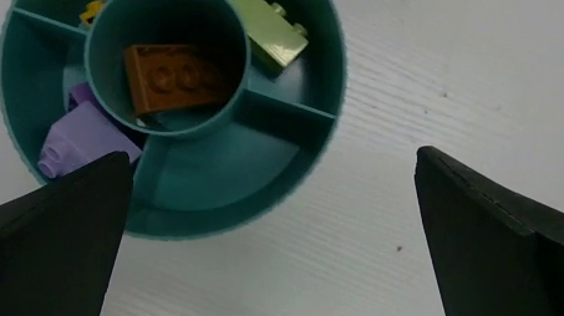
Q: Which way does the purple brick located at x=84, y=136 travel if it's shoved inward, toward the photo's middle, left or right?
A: Right
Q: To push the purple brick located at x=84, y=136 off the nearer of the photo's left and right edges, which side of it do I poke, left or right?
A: Right
